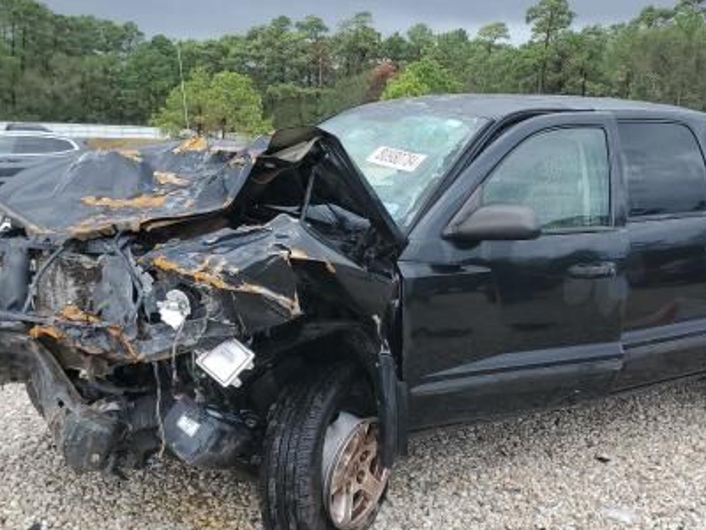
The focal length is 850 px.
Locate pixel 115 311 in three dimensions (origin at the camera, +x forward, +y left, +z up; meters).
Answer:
(2.94, 0.80, -0.16)

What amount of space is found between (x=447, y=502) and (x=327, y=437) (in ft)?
2.76

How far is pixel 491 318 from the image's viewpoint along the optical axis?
3.57 meters

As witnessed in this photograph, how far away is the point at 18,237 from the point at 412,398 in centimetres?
170

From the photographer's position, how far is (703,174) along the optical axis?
14.7 ft

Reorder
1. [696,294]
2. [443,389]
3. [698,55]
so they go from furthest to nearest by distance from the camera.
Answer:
[698,55], [696,294], [443,389]

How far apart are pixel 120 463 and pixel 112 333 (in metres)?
0.60

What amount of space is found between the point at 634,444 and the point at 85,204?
3.10 metres

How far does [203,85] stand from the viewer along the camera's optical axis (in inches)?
1890

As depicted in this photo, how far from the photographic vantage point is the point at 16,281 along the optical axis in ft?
10.9

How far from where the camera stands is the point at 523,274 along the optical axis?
3.61 meters

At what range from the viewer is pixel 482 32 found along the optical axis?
66753 millimetres

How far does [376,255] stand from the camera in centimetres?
338

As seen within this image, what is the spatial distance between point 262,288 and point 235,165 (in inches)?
27.6

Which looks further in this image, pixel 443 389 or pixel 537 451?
pixel 537 451

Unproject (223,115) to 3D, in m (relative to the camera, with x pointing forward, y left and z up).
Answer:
(41.47, 6.11, 7.07)

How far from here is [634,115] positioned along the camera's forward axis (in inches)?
169

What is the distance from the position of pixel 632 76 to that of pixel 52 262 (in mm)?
62881

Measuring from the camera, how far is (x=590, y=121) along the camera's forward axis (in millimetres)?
4049

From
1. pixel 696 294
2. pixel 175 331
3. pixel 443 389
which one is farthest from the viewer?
pixel 696 294

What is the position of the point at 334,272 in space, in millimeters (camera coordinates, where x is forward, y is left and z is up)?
(3027, 63, -29)

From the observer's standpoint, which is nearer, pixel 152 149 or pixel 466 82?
pixel 152 149

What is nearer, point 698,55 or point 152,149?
point 152,149
